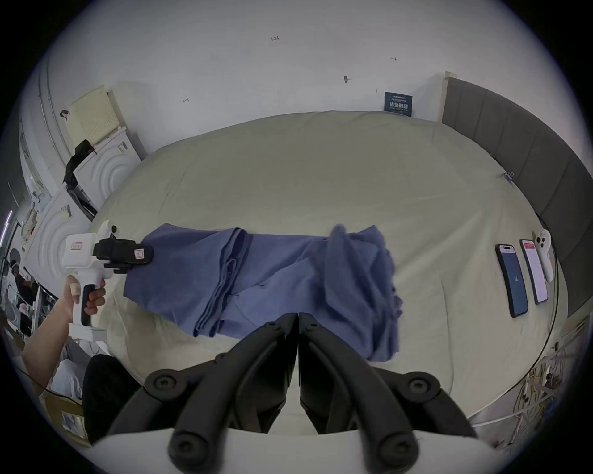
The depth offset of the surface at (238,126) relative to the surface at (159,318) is 58.5 centimeters.
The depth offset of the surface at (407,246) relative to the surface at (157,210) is -16.2 centimeters.
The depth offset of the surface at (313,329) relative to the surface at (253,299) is -14.0 centimeters.
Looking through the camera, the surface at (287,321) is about 9.2 centimeters away.
